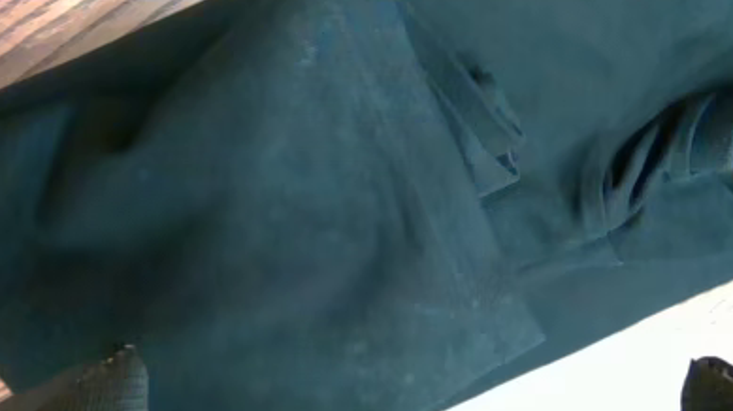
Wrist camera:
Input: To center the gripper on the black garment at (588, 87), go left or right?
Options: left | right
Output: right
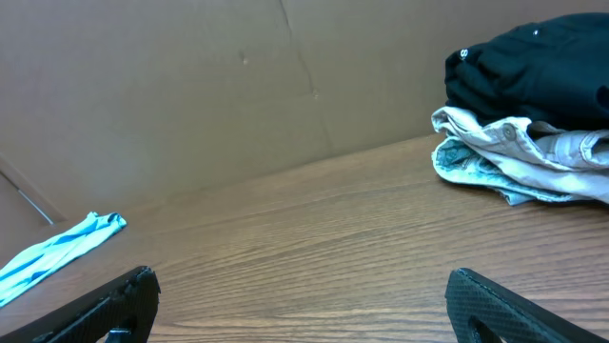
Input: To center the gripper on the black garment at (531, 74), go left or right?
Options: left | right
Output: right
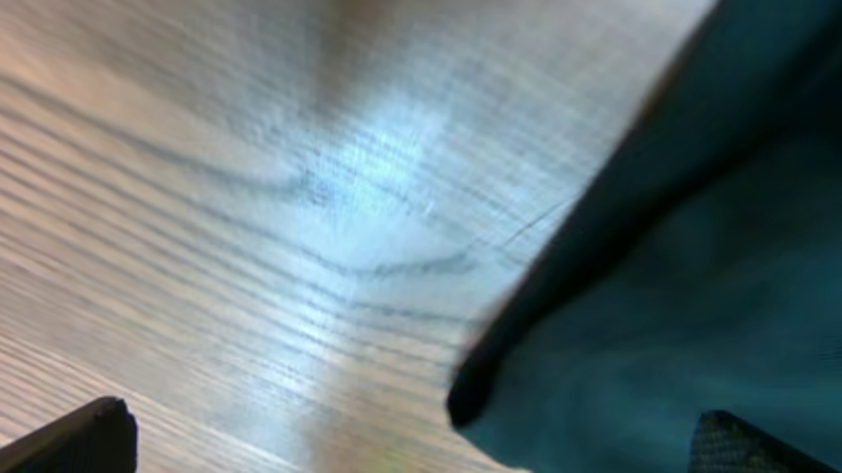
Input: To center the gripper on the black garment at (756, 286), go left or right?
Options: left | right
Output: right
